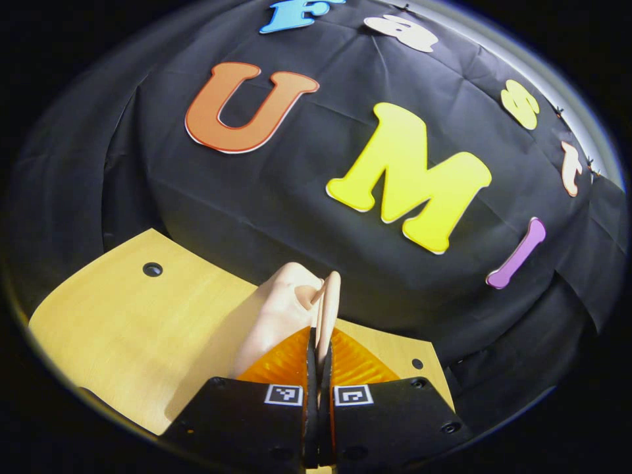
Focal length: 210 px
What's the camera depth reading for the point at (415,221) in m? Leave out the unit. 0.443
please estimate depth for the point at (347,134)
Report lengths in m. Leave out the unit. 0.391
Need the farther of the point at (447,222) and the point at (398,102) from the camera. point at (447,222)
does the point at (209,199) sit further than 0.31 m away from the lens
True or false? true
